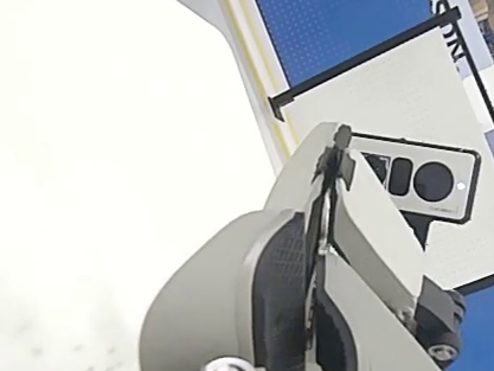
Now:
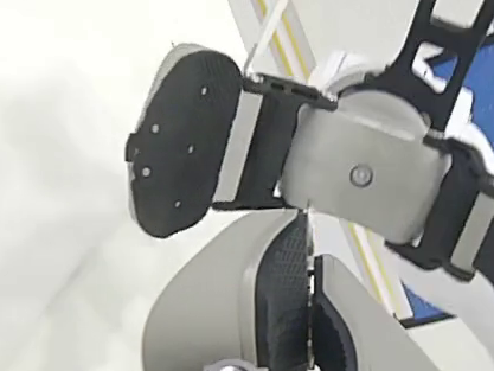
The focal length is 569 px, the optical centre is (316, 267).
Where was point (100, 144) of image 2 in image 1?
out of view
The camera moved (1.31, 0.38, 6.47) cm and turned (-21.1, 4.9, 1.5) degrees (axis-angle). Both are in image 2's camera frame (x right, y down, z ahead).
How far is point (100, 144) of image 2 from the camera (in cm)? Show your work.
Same point in image 1: out of view, so can't triangulate
Estimated depth ≈ 34.8 cm
